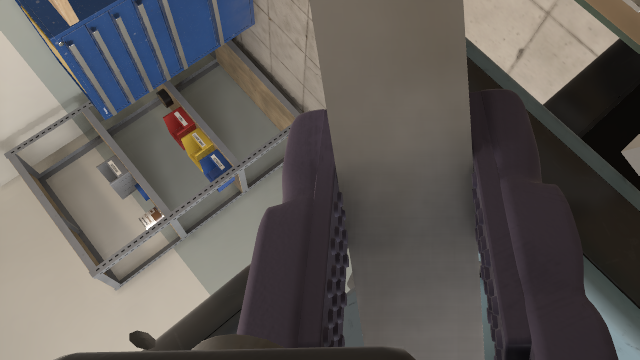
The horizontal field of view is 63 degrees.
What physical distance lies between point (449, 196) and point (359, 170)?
1.7 centimetres

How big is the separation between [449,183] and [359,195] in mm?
17

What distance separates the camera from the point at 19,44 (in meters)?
2.57

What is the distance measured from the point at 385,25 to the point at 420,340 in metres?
0.07

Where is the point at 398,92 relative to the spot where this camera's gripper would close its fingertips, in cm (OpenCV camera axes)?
(0.7, -0.5, -2.6)

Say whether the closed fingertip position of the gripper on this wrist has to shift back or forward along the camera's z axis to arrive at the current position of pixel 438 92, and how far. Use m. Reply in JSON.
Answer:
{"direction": "back", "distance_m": 0.027}

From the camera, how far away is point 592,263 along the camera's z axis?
30.0cm

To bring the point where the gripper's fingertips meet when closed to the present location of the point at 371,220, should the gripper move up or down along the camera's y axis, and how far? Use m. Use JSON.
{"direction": "down", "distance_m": 0.018}

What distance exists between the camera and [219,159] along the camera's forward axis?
9.911 ft

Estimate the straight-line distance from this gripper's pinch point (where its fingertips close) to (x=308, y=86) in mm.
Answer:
2848

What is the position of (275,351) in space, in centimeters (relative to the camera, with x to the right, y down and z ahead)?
(-0.3, 1.3, 3.9)

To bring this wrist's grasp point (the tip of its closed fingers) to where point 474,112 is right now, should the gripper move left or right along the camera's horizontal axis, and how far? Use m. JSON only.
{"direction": "right", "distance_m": 0.023}

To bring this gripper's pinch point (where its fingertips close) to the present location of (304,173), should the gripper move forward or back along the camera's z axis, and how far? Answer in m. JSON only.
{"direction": "back", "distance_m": 0.017}

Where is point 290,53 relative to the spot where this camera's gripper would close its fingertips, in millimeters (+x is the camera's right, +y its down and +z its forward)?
(-165, -670, 2713)

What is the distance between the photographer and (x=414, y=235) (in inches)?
4.03

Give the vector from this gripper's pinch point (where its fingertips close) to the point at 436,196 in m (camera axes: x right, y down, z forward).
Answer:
(0.015, 0.013, -0.020)

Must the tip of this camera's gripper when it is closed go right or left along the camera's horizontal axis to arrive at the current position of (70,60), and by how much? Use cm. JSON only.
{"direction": "left", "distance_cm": 105.9}

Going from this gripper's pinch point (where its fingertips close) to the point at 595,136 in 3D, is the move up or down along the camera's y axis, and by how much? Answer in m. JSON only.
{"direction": "up", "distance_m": 0.045}

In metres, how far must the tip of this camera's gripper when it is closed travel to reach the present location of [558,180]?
0.24

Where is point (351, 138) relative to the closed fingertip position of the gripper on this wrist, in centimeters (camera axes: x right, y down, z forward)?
(-0.1, 0.3, -2.1)
